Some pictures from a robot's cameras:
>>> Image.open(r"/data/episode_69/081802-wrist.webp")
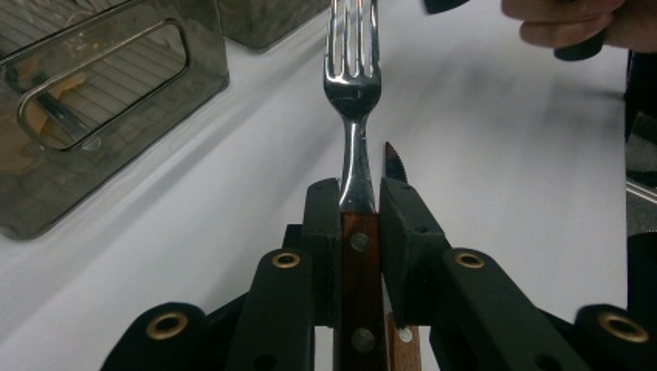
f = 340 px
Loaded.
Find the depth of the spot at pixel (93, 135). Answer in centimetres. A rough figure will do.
16 cm

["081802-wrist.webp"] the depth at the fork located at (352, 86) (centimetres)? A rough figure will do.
12 cm

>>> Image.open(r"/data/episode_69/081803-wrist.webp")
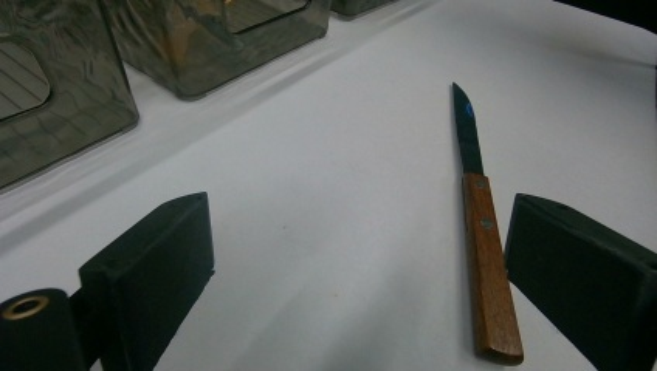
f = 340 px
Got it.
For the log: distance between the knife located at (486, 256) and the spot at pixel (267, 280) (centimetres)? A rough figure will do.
10 cm

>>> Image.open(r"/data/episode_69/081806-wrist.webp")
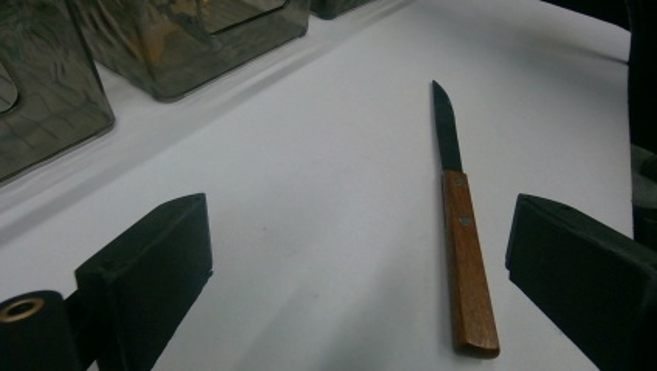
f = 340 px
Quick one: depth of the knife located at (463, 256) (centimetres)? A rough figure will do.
15 cm

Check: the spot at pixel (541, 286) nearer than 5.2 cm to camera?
nope

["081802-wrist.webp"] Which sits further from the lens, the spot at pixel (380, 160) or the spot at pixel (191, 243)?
the spot at pixel (380, 160)

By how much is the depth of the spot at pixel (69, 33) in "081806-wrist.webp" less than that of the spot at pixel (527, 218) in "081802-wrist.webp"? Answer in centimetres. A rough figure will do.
5 cm

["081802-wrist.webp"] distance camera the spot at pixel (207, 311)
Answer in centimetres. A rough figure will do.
15 cm

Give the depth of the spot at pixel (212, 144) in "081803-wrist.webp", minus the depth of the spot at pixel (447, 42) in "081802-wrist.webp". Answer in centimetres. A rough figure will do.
-11 cm

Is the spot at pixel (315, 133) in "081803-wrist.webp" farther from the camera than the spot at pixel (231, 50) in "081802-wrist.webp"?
nope

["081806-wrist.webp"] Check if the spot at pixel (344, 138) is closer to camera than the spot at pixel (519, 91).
yep

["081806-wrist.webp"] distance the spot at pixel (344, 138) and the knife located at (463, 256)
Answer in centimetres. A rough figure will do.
10 cm

